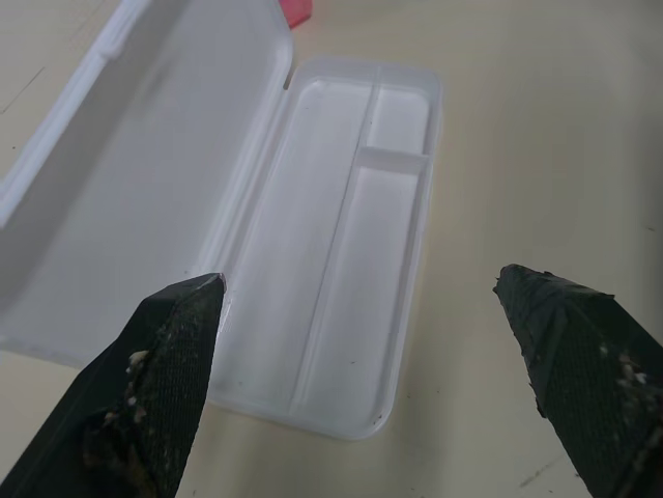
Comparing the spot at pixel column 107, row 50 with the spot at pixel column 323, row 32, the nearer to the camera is the spot at pixel column 107, row 50.
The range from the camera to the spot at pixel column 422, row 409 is 170 mm.
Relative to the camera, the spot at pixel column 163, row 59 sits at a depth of 153 mm.
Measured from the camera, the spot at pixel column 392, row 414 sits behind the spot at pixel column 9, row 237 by 63 mm.
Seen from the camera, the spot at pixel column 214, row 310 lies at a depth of 96 mm.
